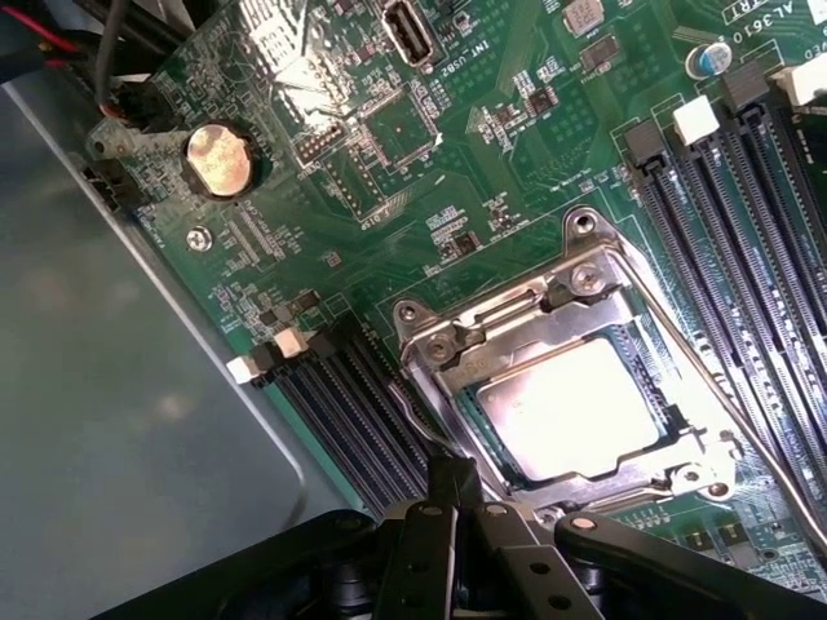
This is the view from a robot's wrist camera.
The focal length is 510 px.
The motherboard at (x=324, y=194) to the socket at (x=569, y=375), how far? In cm, please. Format: JSON
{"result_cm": 8.7}
Is the cpu small enough across to fit a 2 cm opening? Format: JSON
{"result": false}
